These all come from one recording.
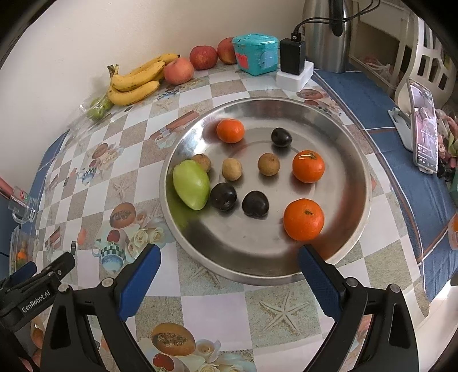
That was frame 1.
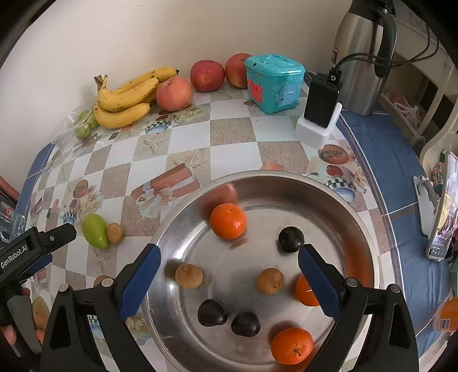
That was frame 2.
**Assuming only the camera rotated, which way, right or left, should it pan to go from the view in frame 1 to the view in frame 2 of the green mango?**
Right

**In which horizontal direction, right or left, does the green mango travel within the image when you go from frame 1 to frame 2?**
Left

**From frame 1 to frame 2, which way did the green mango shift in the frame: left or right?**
Left

